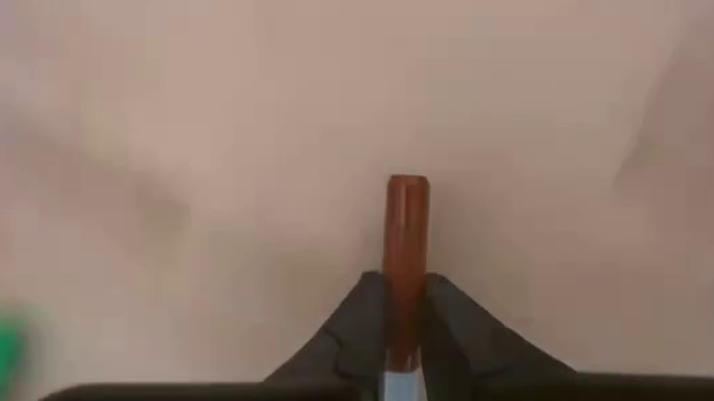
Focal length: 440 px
Q1. What's the depth of the surface at (42,60) in this frame?
A1. Looking through the camera, the surface at (42,60) is about 0.141 m away.

Q2. What distance separates the marker located at (404,254) from the camera?
A2. The estimated depth of the marker located at (404,254) from the camera is 0.099 m.

Q3. Which is further off, the surface at (370,290) or the surface at (68,292)?
A3. Comparing the surface at (370,290) with the surface at (68,292), the object at greater depth is the surface at (68,292).

Q4. Which is nearest the camera out of the surface at (50,300) and the surface at (454,259)?
A4. When the surface at (50,300) and the surface at (454,259) are compared by distance to the camera, the closer is the surface at (454,259).

Q5. Quick check: how far is the surface at (50,300) from the marker located at (404,254)?
A5. Measured point to point, the surface at (50,300) and the marker located at (404,254) are 0.119 m apart.

